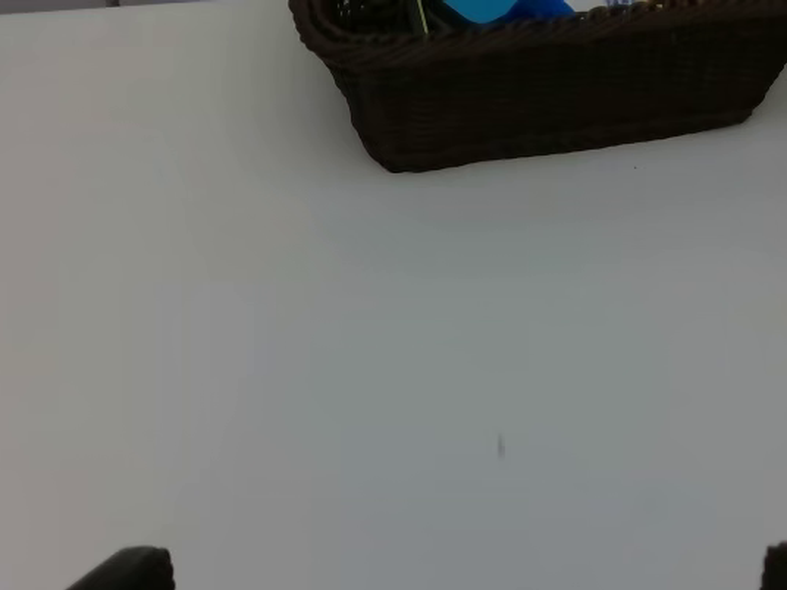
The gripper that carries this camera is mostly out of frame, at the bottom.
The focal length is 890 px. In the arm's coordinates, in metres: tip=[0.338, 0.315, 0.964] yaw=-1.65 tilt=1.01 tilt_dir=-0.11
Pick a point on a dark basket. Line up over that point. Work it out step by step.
Dark basket: pixel (552, 96)
Going straight down, the gripper lands: below the picture
Error right in the picture ≈ 0.068 m
Error up in the picture ≈ 0.354 m
Picture right, in the arm's axes = (cos(yaw), sin(yaw)) = (cos(-1.65), sin(-1.65)) = (-0.079, -0.997)
Picture up, in the arm's axes = (-sin(yaw), cos(yaw)) = (0.997, -0.079)
Move = error right × picture right + error up × picture up = 0.068 × (-0.079, -0.997) + 0.354 × (0.997, -0.079) = (0.348, -0.096) m
Target = tip + move = (0.338, 0.315) + (0.348, -0.096) = (0.686, 0.219) m
Length of the move = √(0.348² + (-0.096)²) = 0.361 m
Lined up before moving (within 0.02 m)? 0.361 ≥ 0.02, so no
